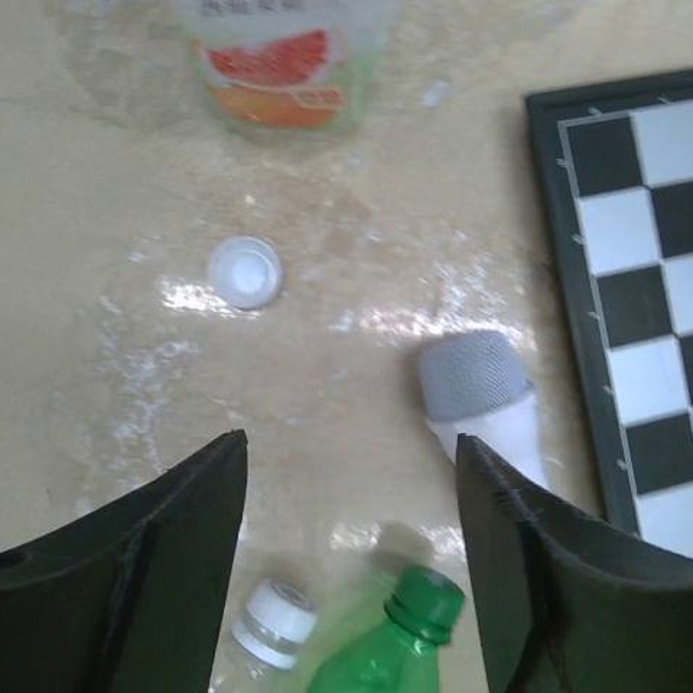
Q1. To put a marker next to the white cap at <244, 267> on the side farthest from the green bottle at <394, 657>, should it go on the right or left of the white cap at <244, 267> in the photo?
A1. left

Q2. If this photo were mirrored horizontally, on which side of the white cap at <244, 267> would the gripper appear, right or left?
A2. left

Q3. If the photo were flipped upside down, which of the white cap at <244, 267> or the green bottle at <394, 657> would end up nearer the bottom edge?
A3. the white cap

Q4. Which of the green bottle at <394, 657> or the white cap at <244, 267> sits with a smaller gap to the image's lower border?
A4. the green bottle

